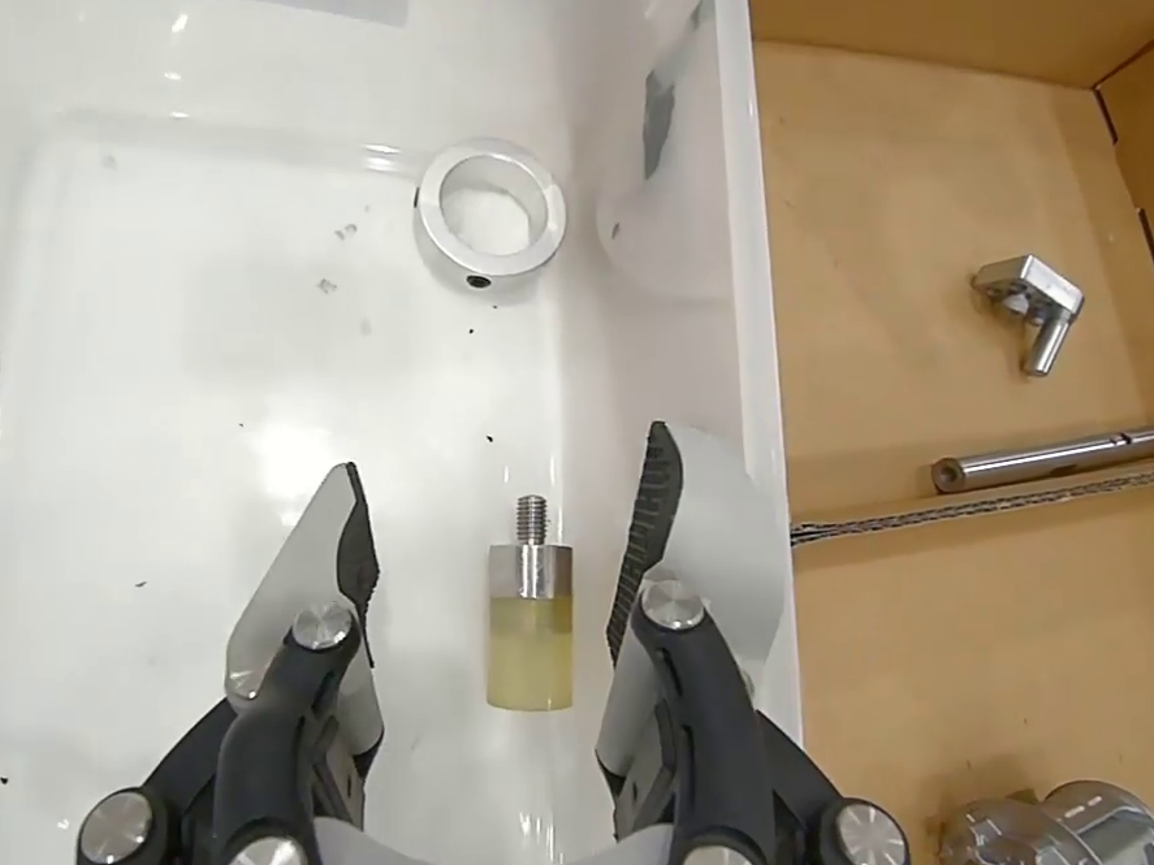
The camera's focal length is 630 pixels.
In reality, the threaded stud near column 531, row 626 is 1 inch wide.
Comparing the threaded stud near column 531, row 626 and the small bracket near column 1033, row 303, the more distant object is the small bracket.
